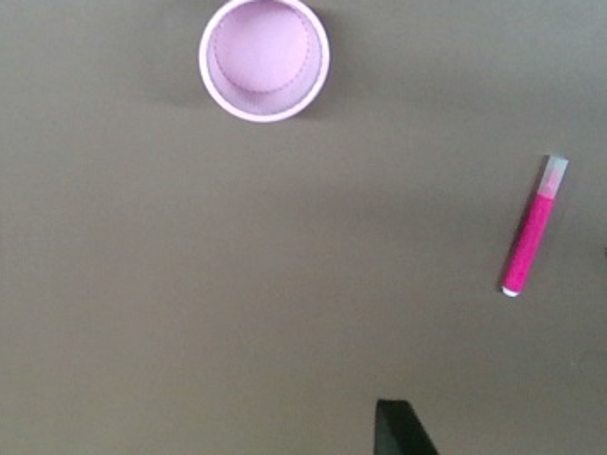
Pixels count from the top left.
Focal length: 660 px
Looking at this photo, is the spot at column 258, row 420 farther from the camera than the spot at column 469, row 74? yes
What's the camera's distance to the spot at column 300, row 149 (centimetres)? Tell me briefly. Depth: 58 centimetres.
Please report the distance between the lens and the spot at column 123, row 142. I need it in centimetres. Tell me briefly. Close to 56 centimetres.
